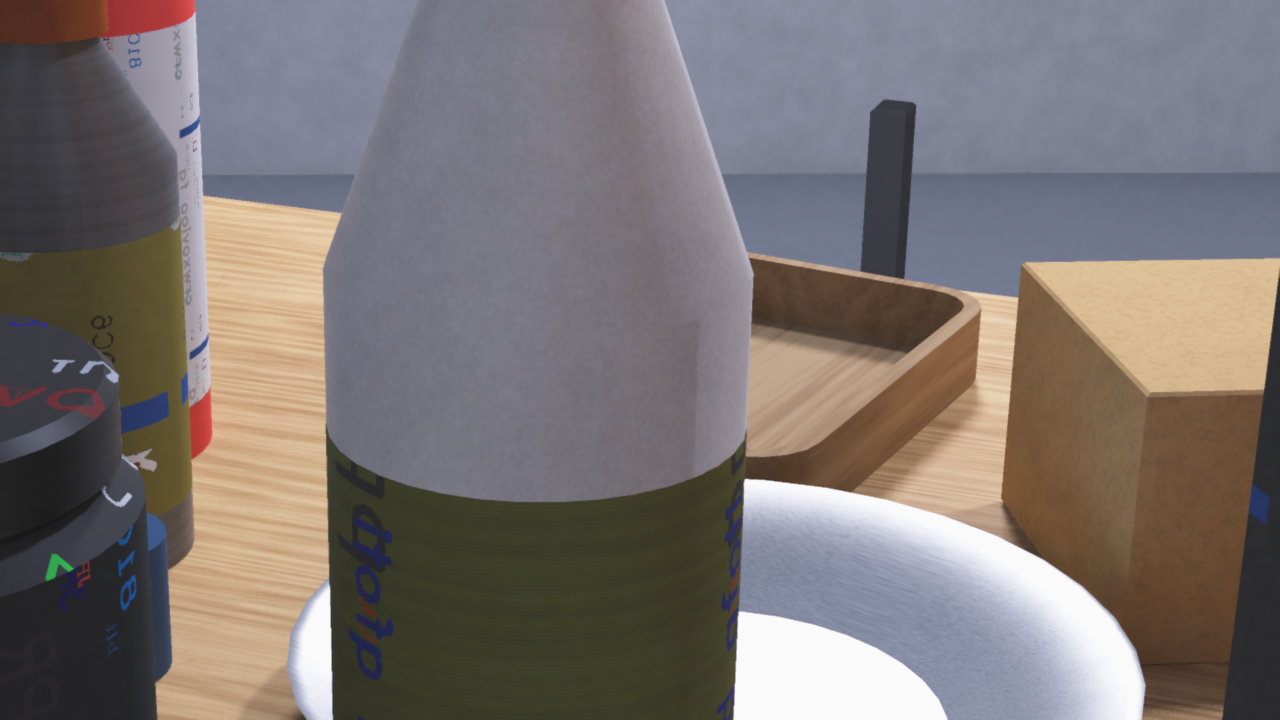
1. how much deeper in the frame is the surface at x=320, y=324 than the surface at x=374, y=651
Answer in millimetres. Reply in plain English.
The surface at x=320, y=324 sits 396 mm further back.
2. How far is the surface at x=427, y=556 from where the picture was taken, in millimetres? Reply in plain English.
About 304 mm.
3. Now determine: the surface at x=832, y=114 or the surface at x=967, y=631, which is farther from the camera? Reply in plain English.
Looks like the surface at x=832, y=114.
